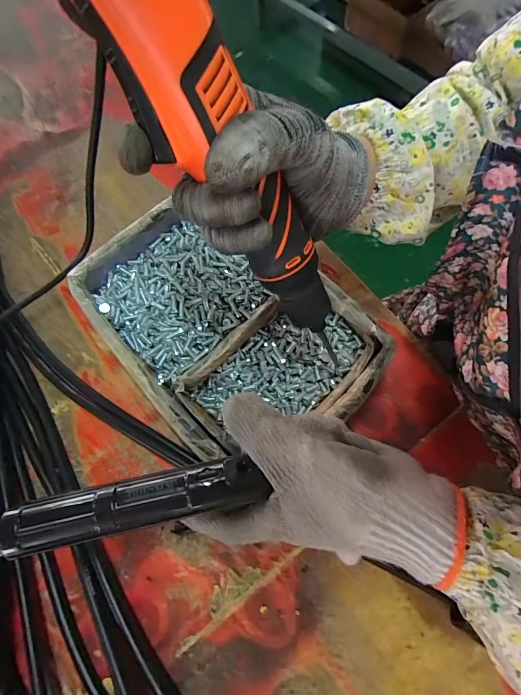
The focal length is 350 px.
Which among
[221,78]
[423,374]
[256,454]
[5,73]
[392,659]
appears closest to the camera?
[221,78]

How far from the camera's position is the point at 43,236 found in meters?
0.41

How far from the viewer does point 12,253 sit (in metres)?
0.41

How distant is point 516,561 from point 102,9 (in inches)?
11.45

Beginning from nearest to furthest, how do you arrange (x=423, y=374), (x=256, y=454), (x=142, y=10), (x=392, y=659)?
(x=142, y=10) < (x=256, y=454) < (x=392, y=659) < (x=423, y=374)

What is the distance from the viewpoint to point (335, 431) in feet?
0.72

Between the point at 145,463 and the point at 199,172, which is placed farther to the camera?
the point at 145,463

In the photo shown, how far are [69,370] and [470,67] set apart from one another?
421mm

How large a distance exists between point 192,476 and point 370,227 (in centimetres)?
20.8

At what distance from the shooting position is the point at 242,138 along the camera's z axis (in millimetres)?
147

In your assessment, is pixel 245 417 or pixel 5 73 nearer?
pixel 245 417

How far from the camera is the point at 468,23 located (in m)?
1.35

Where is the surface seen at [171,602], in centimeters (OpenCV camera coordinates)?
(-7.0, 20.0, 27.8)

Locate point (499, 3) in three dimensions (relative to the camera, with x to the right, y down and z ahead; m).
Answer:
(0.913, -1.313, 1.351)

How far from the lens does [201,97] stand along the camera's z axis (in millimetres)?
146

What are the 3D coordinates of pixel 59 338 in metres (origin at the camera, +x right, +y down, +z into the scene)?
(-0.208, -0.009, 0.365)

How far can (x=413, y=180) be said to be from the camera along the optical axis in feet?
0.74

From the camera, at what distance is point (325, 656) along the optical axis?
0.26 m

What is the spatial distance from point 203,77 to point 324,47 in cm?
178.0

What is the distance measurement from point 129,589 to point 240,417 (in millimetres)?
194

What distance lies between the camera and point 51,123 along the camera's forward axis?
47.6 centimetres

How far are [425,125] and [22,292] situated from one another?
1.343 ft

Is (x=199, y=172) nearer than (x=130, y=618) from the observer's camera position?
Yes
